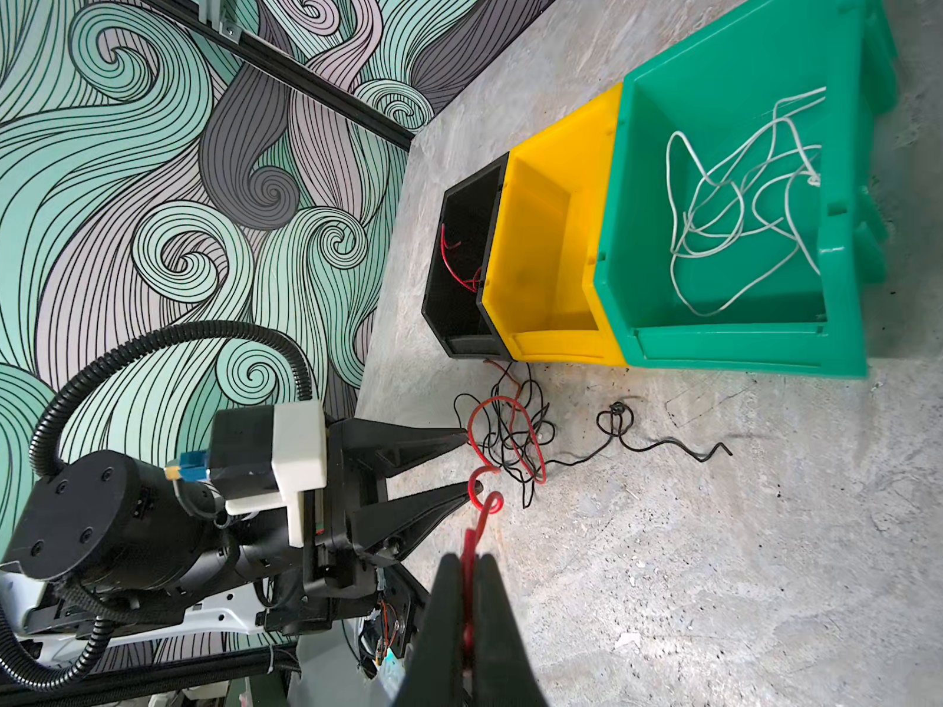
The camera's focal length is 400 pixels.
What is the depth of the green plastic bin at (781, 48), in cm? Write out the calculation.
Actual size ≈ 12.7 cm
Opposite edges: (611, 174), (867, 190)
Size in the image = sqrt((867 - 611)^2 + (190 - 174)^2) = 256 px
Depth = focal length * actual size / size in the image = 400 * 12.7 / 256 = 19.8 cm
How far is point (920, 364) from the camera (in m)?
0.19
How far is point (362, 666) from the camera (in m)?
0.53
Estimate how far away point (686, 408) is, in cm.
26.9
